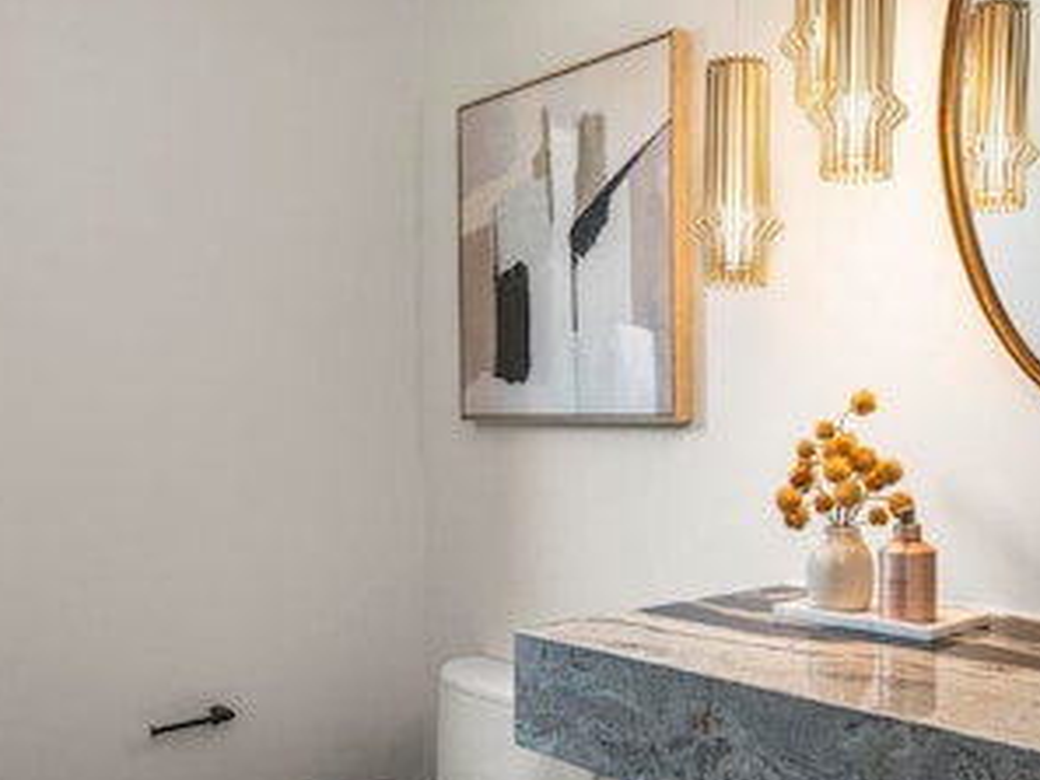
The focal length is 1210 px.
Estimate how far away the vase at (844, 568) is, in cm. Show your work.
Edges: (840, 523), (840, 612)
Actual size ≈ 11.7 cm
Apparent size = 612 - 523 = 89 px
Depth = focal length * actual size / apparent size = 1210 * 11.7 / 89 = 159.1 cm
